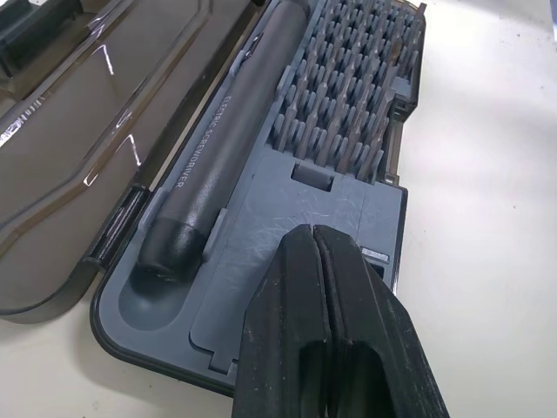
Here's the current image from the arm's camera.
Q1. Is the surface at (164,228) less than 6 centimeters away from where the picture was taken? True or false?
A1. False

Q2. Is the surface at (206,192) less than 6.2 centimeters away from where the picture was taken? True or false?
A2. False

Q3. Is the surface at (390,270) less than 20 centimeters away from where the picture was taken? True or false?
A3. True

